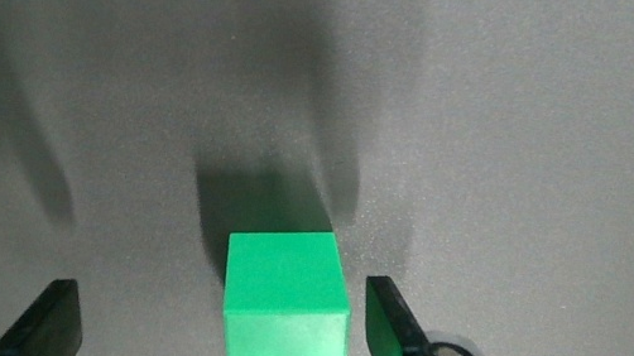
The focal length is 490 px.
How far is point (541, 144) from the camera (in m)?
0.148
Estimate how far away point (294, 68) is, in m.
0.138
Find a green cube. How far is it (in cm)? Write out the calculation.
Location: (286, 303)
Edges: (224, 314), (349, 314)
Size in pixels = 349 - 224 = 125 px
Real size ≈ 3.4 cm
Depth = focal length × real size / size in pixels = 490 × 3.4 / 125 = 13.3 cm
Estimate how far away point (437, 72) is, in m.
0.138
